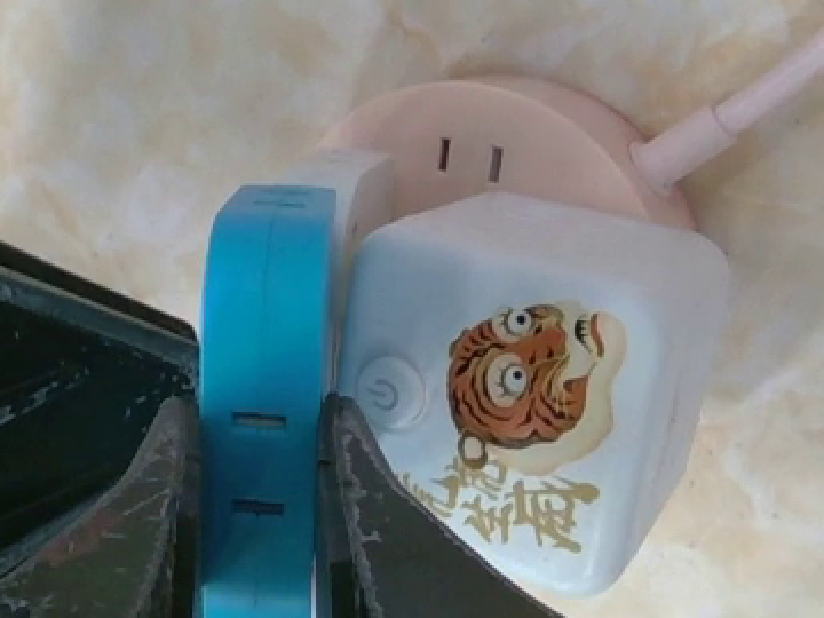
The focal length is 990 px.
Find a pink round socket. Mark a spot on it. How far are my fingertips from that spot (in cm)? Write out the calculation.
Where the fingertips would meet: at (271, 413), depth ≈ 14.9 cm
Pink round socket: at (509, 133), depth ≈ 21.6 cm
Forward = object depth - fingertip depth = 21.6 - 14.9 = 6.7 cm
Right of the fingertips ≈ 5.0 cm
Down from the fingertips ≈ -5.2 cm
Total distance = √(forward² + right² + down²) = √(6.7² + 5.0² + (-5.2)²) = 9.8 cm
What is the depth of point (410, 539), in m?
0.091
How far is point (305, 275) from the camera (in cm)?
13.1
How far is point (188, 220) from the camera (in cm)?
31.0
